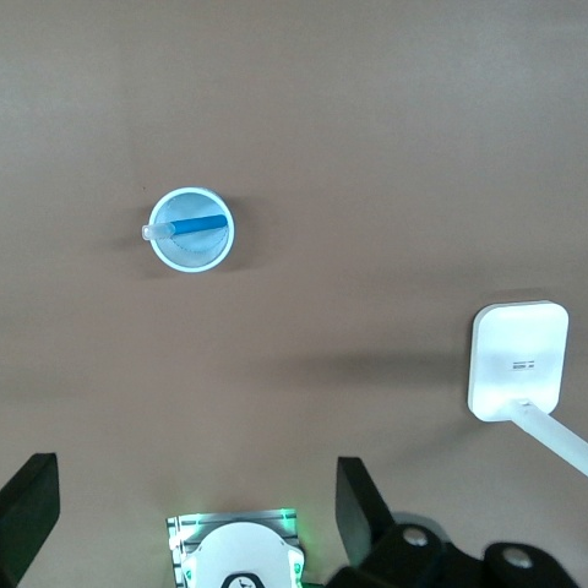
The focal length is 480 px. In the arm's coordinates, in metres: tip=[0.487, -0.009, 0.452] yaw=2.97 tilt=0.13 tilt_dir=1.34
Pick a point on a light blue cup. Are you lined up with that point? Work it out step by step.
Light blue cup: at (190, 251)
Where the gripper would land: (223, 255)
Gap right in the image ≈ -0.040 m
Gap up in the image ≈ 0.009 m
Image right, in the arm's axes = (cos(yaw), sin(yaw)) = (cos(2.97), sin(2.97)) = (-0.985, 0.171)
Image up, in the arm's axes = (-sin(yaw), cos(yaw)) = (-0.171, -0.985)
Move = gap right × image right + gap up × image up = -0.040 × (-0.985, 0.171) + 0.009 × (-0.171, -0.985) = (0.038, -0.016) m
Target = tip + move = (0.487, -0.009) + (0.038, -0.016) = (0.525, -0.025) m
Distance to move = √(0.038² + (-0.016)²) = 0.041 m
Lined up (within 0.02 m)? 0.041 ≥ 0.02, so no
